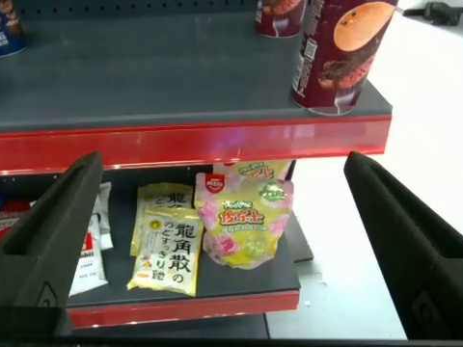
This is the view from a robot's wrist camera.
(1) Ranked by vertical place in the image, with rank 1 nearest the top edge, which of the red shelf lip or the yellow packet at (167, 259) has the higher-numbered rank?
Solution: The yellow packet.
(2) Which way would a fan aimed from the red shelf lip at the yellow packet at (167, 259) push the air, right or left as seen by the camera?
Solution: Right.
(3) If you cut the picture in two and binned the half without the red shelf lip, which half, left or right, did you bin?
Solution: Right.
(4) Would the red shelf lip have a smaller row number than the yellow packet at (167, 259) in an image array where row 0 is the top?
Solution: Yes.
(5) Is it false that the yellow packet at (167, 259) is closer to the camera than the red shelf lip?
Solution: Yes.
